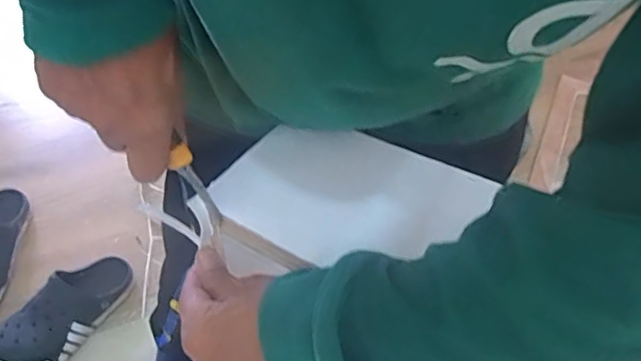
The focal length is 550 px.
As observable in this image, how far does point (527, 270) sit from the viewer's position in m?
0.231

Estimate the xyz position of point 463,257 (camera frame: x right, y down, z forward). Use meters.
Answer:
(0.063, 0.035, 0.260)

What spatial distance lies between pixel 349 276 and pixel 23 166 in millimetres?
1091

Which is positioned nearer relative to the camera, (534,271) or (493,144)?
(534,271)

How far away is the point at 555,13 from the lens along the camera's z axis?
8.49 inches

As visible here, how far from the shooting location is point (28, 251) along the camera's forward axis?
3.351 feet

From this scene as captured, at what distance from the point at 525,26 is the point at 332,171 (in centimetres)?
18.7

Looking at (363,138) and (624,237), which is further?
(363,138)

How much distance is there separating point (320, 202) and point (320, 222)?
0.061ft

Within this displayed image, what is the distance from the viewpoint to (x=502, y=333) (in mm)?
235

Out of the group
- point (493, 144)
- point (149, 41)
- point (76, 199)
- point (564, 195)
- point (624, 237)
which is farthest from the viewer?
point (76, 199)

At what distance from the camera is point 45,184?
43.85 inches

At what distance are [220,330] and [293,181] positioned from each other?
11.6 centimetres

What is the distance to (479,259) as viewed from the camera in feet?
0.828

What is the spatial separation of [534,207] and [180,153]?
0.198m

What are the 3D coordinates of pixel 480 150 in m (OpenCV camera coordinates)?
(0.129, -0.025, 0.476)

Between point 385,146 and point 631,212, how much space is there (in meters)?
0.204

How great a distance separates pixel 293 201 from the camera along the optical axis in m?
0.365

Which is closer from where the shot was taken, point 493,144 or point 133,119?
point 133,119

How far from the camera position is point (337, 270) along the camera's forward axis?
28.8cm

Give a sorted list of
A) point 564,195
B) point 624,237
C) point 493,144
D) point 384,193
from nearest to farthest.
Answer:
point 624,237, point 564,195, point 384,193, point 493,144

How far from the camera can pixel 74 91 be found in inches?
11.22

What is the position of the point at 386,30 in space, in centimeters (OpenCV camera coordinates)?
(2.7, -6.3, 23.8)
